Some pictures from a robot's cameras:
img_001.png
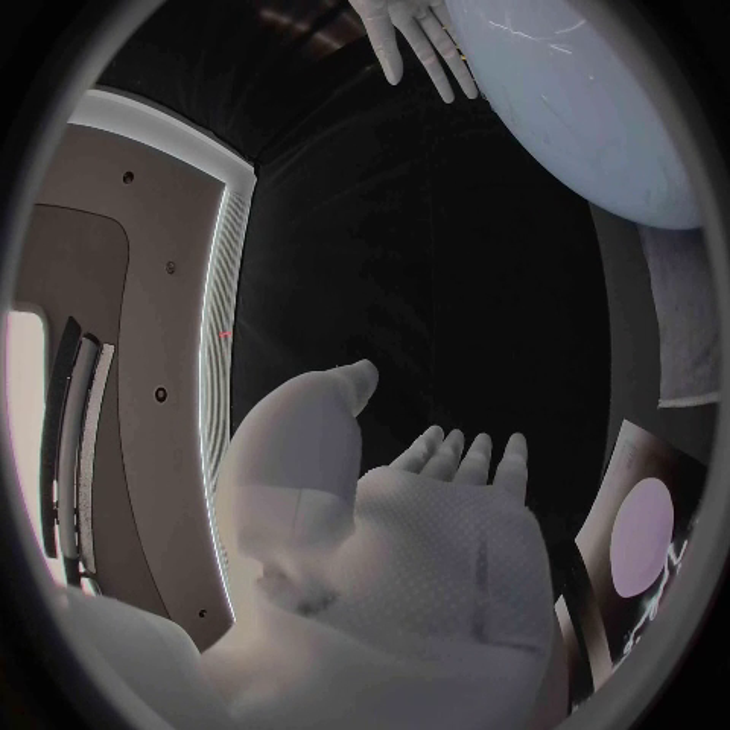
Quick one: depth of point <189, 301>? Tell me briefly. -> 0.935 m.
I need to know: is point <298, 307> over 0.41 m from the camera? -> yes
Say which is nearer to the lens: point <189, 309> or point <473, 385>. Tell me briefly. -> Closer: point <473, 385>
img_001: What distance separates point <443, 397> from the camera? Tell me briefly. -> 0.549 m, roughly.
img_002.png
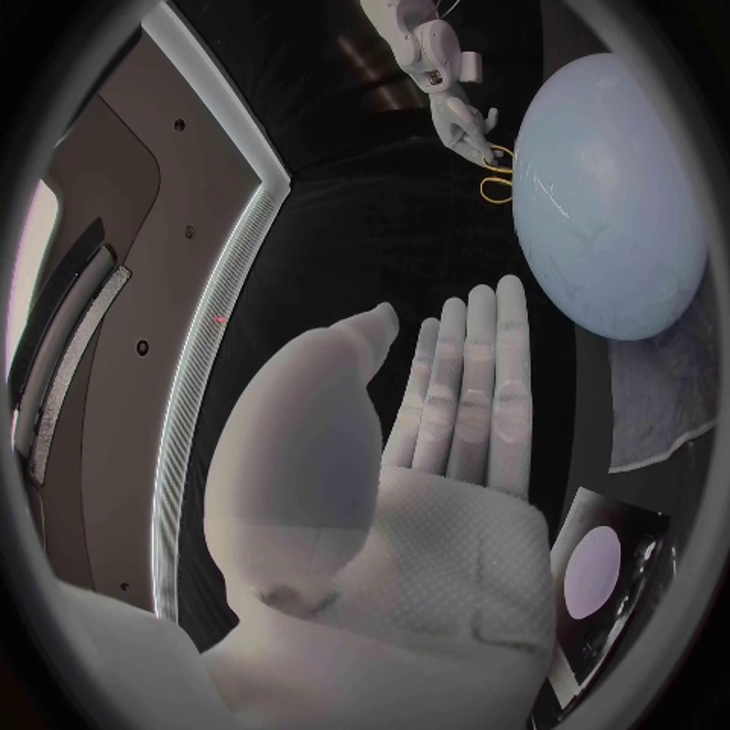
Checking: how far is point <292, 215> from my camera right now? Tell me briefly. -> 1.209 m, roughly.
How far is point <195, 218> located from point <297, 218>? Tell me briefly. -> 0.641 m or so.
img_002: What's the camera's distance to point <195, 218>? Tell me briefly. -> 0.833 m or so.
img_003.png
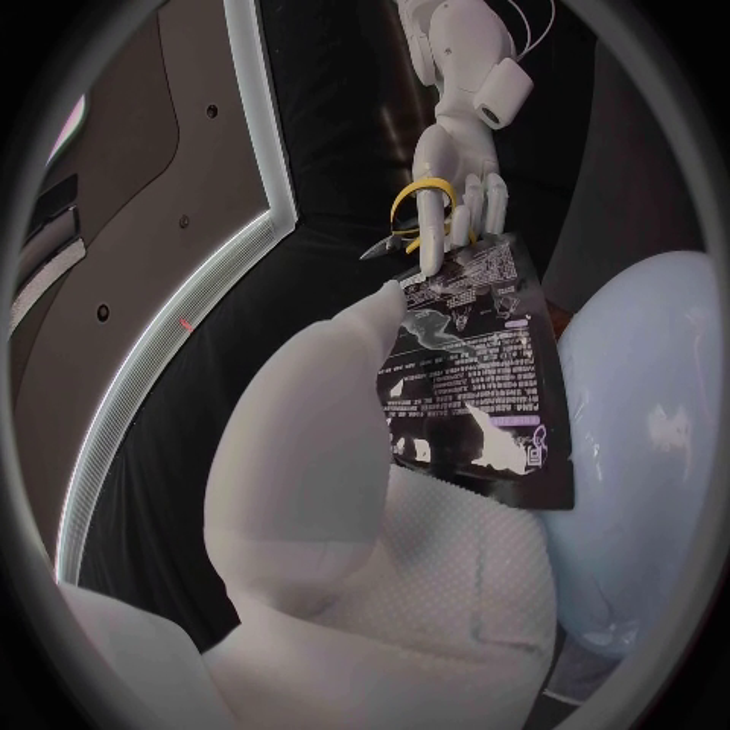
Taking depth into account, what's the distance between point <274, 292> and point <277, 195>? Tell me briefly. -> The distance is about 0.621 m.
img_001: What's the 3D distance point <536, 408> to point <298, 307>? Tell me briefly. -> I'd say 0.903 m.
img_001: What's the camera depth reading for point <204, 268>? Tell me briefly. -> Point <204, 268> sits about 0.986 m away.
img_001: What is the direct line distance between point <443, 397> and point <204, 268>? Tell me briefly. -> The distance is about 1.394 m.
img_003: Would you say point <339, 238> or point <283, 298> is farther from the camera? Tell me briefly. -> Farther: point <339, 238>
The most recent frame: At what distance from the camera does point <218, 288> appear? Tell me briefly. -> About 1.062 m from the camera.
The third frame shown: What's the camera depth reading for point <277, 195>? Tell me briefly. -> It's about 1.153 m away.
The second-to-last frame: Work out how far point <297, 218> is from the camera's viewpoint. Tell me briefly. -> It's roughly 1.177 m from the lens.
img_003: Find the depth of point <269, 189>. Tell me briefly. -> Its depth is about 1.090 m.
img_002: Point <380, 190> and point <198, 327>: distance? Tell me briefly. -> Estimated: 1.236 m.
